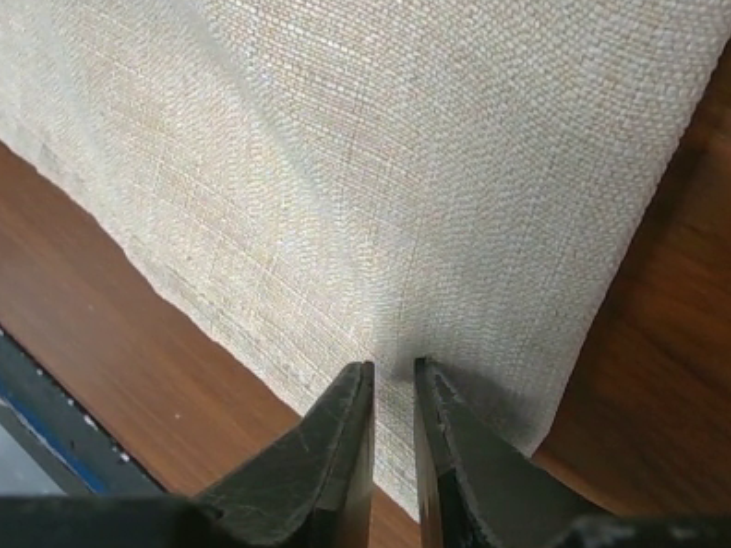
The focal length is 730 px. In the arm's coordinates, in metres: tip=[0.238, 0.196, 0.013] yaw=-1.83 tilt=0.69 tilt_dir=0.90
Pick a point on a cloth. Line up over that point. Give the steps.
Cloth: at (366, 141)
Going straight down, the gripper lands at: (399, 370)
Error right in the image ≈ -0.004 m
Error up in the image ≈ 0.051 m
Image right, in the arm's axes = (cos(yaw), sin(yaw)) = (cos(-1.83), sin(-1.83)) = (-0.256, -0.967)
Image up, in the arm's axes = (-sin(yaw), cos(yaw)) = (0.967, -0.256)
Move = error right × image right + error up × image up = -0.004 × (-0.256, -0.967) + 0.051 × (0.967, -0.256) = (0.050, -0.009) m
Goal = tip + move = (0.238, 0.196) + (0.050, -0.009) = (0.288, 0.187) m
Distance to move = √(0.050² + (-0.009)²) = 0.051 m
Lined up before the move (within 0.02 m)? 0.051 ≥ 0.02, so no
